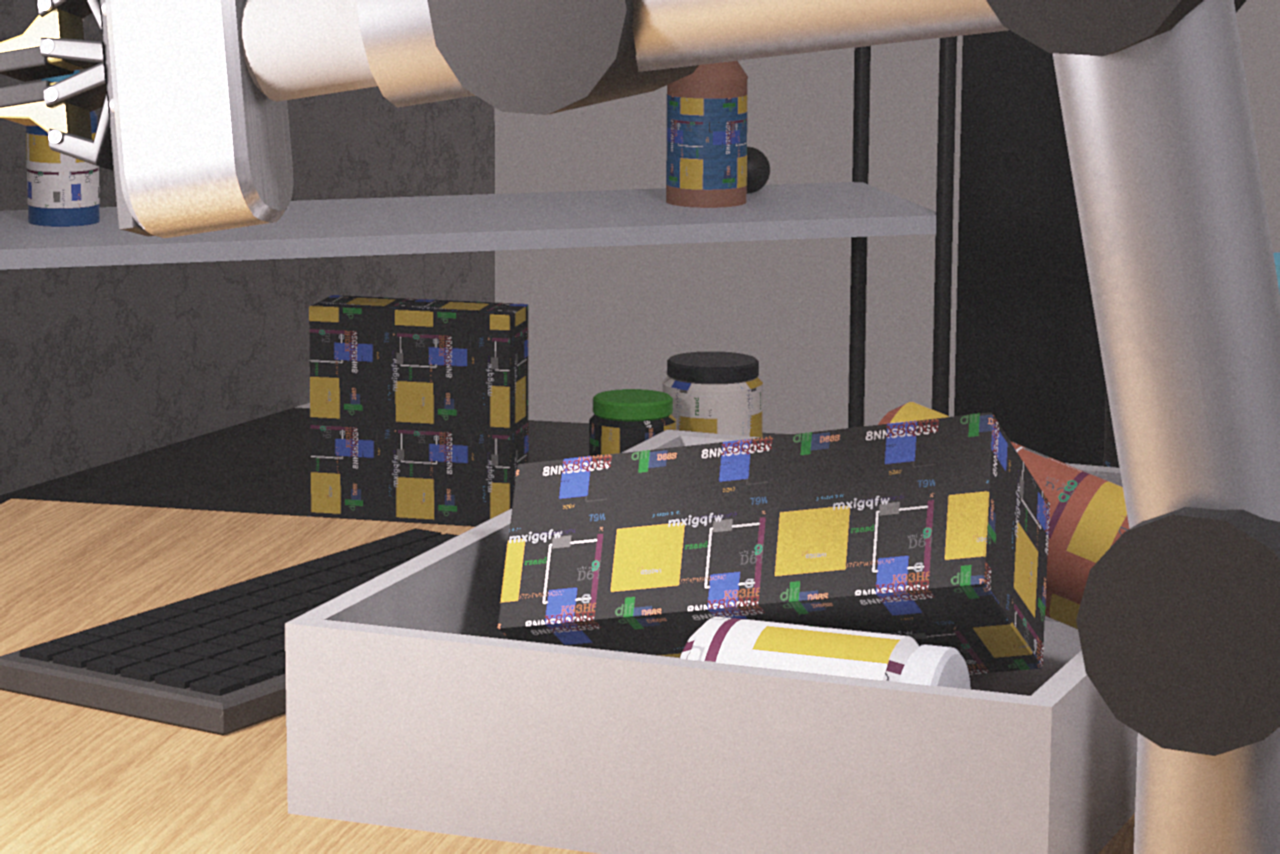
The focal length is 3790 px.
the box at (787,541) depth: 149 centimetres
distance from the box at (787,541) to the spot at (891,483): 5 centimetres
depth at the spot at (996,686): 162 centimetres
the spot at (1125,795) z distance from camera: 144 centimetres
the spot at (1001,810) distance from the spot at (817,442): 22 centimetres
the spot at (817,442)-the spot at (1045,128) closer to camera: The spot at (817,442)
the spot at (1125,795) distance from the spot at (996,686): 19 centimetres
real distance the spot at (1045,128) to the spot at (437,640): 298 centimetres
